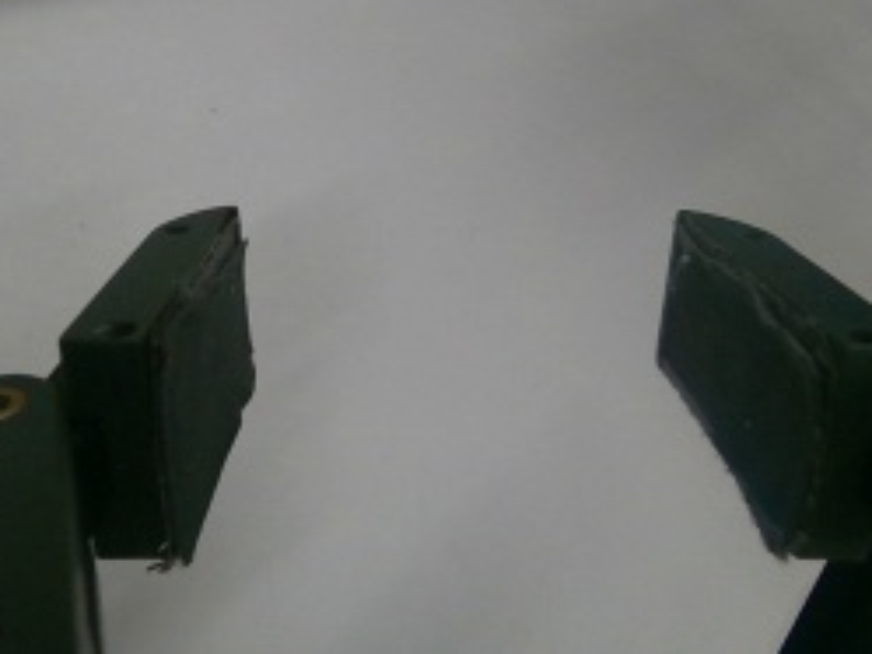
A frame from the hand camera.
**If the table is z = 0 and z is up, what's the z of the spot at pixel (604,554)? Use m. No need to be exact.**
0.00 m

